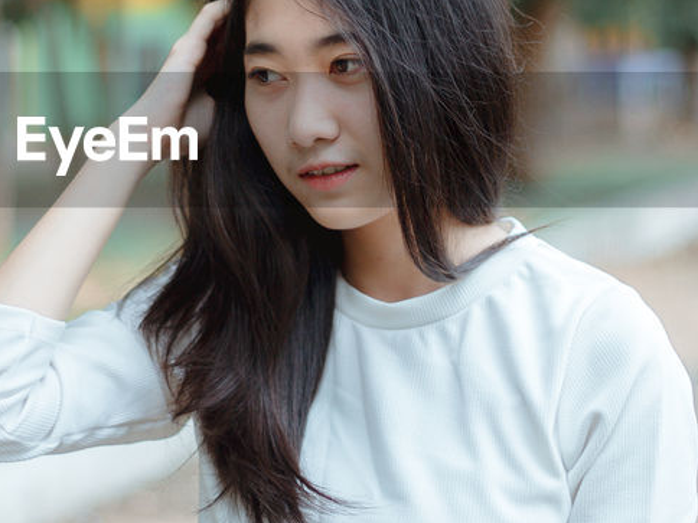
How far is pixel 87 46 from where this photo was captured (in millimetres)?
22626

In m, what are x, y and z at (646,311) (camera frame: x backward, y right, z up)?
(-1.65, 0.29, -0.05)

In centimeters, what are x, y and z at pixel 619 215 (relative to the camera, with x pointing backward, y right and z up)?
(-1540, 251, 44)

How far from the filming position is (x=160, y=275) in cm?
205

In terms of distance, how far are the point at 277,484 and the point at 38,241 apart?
398mm

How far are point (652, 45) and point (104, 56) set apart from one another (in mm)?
15545

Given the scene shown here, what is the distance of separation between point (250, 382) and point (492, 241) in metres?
0.31

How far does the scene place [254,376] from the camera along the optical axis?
183 cm

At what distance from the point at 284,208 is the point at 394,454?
35 centimetres

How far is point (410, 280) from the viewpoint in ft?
5.97

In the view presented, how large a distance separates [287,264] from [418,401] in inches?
9.5

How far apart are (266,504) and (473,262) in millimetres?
340

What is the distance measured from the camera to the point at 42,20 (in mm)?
18785

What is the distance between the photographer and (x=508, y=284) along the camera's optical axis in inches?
68.3

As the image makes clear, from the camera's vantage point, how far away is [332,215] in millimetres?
1732

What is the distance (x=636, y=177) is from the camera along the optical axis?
73.3ft

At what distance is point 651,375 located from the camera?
1630 mm

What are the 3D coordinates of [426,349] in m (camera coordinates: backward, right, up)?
(-1.76, 0.08, -0.09)
